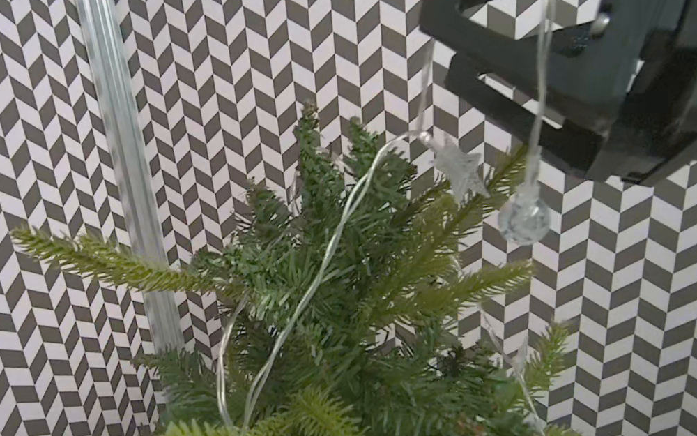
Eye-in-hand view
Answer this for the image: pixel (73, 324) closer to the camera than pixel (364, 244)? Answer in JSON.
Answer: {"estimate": false}
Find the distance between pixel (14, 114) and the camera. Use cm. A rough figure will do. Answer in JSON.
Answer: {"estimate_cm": 41}
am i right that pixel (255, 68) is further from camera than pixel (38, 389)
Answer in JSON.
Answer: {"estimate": true}
